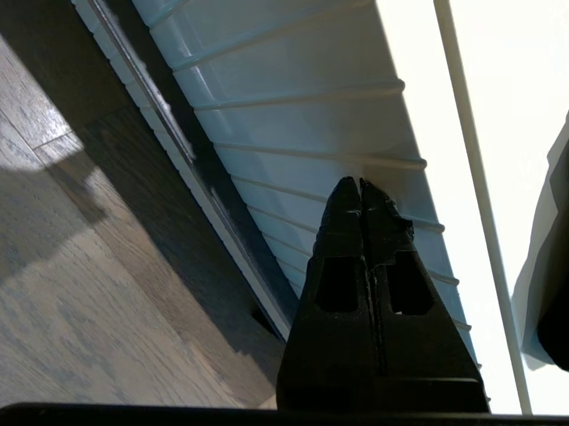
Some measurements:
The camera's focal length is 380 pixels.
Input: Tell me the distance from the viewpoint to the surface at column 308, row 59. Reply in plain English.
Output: Looking through the camera, the surface at column 308, row 59 is about 114mm away.
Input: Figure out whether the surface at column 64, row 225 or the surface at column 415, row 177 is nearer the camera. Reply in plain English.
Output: In the depth comparison of the surface at column 415, row 177 and the surface at column 64, row 225, the closer one is the surface at column 415, row 177.
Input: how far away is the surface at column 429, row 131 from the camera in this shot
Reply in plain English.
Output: The camera sees the surface at column 429, row 131 at a depth of 101mm.
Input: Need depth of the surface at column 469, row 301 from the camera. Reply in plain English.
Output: The distance from the camera to the surface at column 469, row 301 comes out to 128mm.
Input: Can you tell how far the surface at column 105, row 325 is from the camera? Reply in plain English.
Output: The camera is separated from the surface at column 105, row 325 by 478mm.
